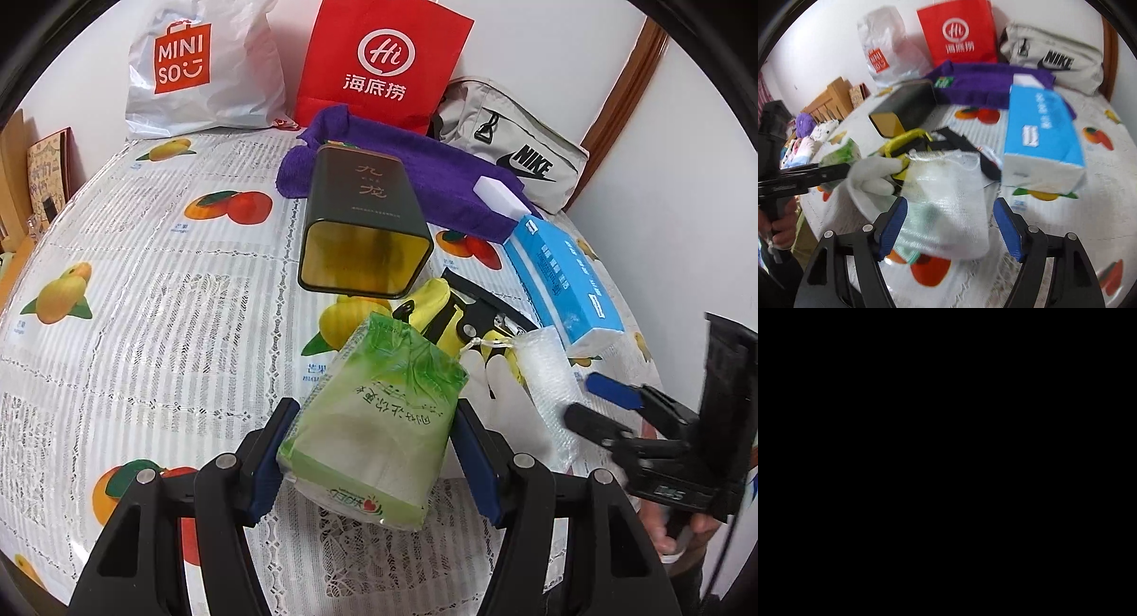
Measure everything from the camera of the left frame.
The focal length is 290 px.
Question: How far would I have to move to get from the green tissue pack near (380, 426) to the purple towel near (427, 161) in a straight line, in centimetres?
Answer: 43.4 cm

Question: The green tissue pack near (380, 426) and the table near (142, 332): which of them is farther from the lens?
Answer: The table

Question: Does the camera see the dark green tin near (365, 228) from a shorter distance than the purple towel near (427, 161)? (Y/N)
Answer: Y

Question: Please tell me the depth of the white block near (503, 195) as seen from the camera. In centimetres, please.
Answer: 34.4 cm

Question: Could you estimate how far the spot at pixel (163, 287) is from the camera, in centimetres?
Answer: 16.2 cm

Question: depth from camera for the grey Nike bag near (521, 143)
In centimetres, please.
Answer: 38.9 cm

